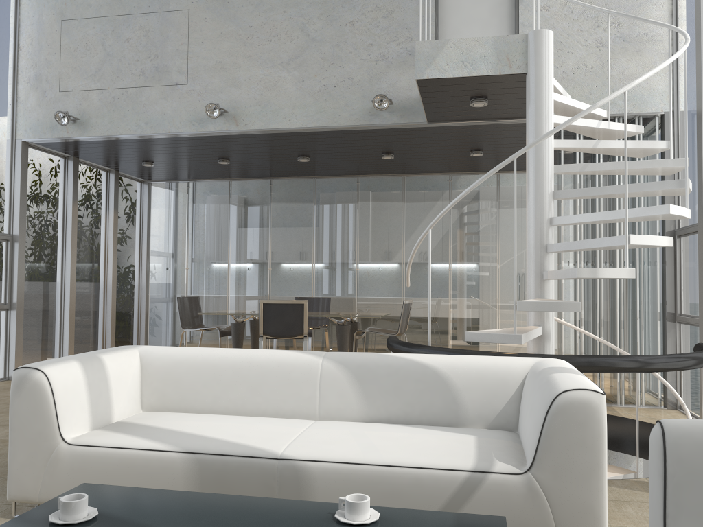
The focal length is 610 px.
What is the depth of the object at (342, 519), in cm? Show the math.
Opposite edges: (335, 518), (379, 515)
Physical span ≈ 13.3 cm
Span in pixels = √((379 − 335)² + (518 − 515)²) = 44 px
Distance from the camera = focal length × physical span ÷ span in pixels = 610 × 13.3 ÷ 44 = 184.4 cm
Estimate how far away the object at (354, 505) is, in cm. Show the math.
Opposite edges: (338, 507), (369, 507)
Physical span ≈ 9.3 cm
Span in pixels = 369 − 338 = 31 px
Distance from the camera = focal length × physical span ÷ span in pixels = 610 × 9.3 ÷ 31 = 183.0 cm
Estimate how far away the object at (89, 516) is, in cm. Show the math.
Opposite edges: (49, 519), (98, 513)
Physical span ≈ 14.6 cm
Span in pixels = √((98 − 49)² + (519 − 513)²) = 49 px
Distance from the camera = focal length × physical span ÷ span in pixels = 610 × 14.6 ÷ 49 = 181.8 cm
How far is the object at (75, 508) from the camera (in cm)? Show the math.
Opposite edges: (58, 506), (88, 506)
Physical span ≈ 8.6 cm
Span in pixels = 88 − 58 = 30 px
Distance from the camera = focal length × physical span ÷ span in pixels = 610 × 8.6 ÷ 30 = 174.9 cm
